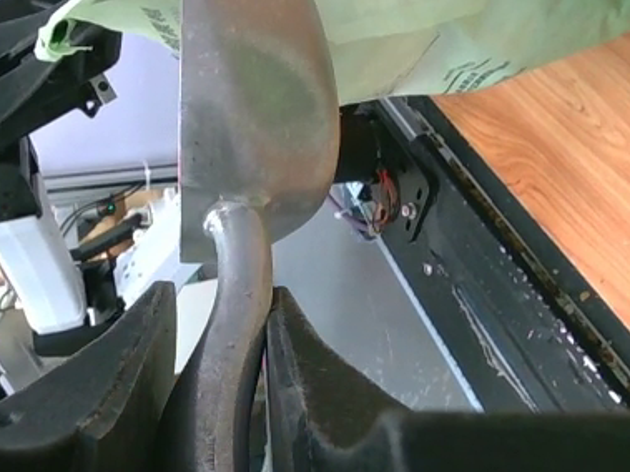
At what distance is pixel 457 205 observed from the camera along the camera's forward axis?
513mm

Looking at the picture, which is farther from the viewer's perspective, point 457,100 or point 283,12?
point 457,100

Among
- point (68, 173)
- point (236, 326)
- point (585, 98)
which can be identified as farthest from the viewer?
point (68, 173)

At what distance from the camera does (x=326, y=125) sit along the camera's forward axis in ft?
0.50

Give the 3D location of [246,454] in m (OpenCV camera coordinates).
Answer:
(-0.011, 0.034, 0.102)

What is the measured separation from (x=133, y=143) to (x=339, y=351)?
0.40m

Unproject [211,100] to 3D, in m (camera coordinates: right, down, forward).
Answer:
(-0.022, -0.029, 0.136)

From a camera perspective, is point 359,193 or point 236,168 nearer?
point 236,168

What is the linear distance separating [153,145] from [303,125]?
789 millimetres

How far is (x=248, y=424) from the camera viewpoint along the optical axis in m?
0.11

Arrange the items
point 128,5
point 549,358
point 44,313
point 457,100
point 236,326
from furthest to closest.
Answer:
1. point 44,313
2. point 457,100
3. point 549,358
4. point 128,5
5. point 236,326

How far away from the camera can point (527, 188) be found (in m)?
0.44

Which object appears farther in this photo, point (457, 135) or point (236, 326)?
point (457, 135)

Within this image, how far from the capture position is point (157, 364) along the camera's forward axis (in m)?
0.11

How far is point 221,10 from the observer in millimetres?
139

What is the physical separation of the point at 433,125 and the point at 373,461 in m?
0.53

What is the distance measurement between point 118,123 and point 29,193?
15.88 inches

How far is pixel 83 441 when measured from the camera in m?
0.06

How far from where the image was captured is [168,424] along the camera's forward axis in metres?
0.10

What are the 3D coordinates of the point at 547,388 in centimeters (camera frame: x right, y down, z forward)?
(15.2, 10.0, 44.4)

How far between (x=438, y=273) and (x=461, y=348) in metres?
0.06

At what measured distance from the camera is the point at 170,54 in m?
0.81

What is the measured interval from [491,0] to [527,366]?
0.29 metres
